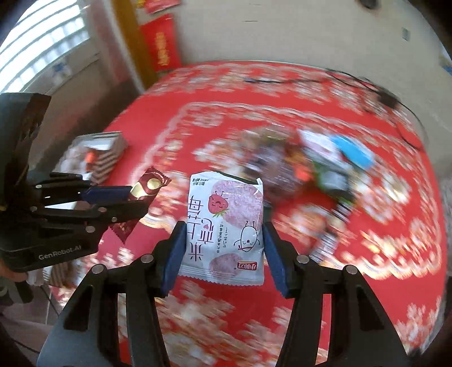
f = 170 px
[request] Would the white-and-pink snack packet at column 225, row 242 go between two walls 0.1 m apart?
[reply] yes
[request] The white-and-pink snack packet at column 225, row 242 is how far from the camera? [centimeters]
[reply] 10.9 cm.
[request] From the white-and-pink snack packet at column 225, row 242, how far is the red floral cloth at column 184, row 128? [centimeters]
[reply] roughly 26.1 cm
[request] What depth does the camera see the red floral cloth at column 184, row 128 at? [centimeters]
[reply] It's about 31.2 cm away.
